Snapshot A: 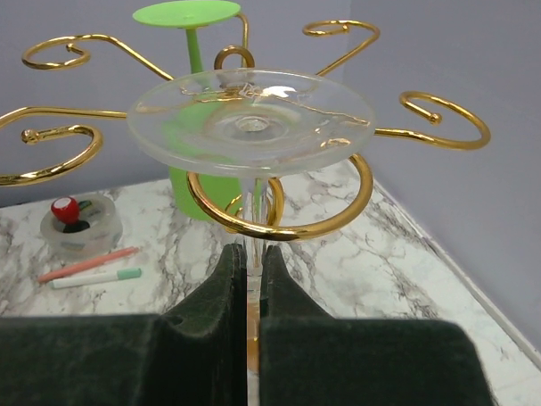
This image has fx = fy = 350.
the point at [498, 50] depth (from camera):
0.385 m
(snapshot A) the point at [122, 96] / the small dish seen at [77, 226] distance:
0.238 m
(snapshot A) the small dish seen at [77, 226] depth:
0.534 m
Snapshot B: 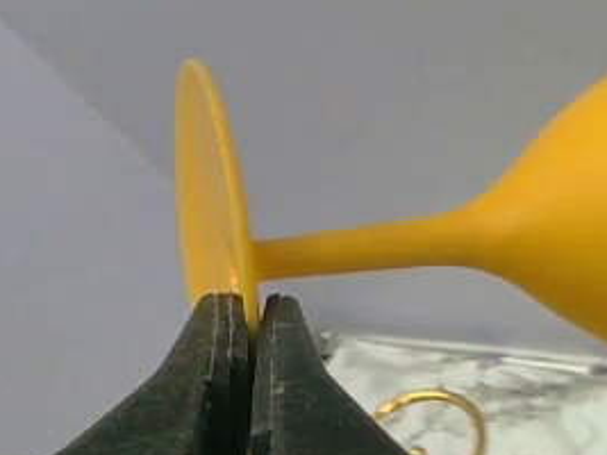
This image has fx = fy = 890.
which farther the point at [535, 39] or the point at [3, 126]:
the point at [3, 126]
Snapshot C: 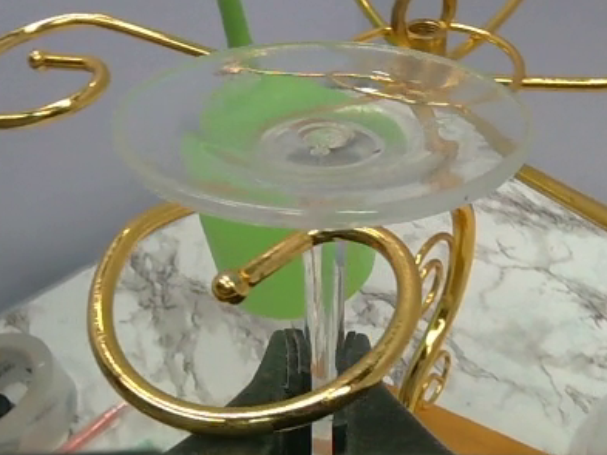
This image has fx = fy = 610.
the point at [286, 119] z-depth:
0.118 m
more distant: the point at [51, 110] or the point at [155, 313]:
the point at [155, 313]
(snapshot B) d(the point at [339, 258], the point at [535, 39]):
0.356 m
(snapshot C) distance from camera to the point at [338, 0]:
0.716 m
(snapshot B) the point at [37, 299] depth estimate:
0.774 m
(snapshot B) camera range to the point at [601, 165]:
0.160 m
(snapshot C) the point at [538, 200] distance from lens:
0.598 m
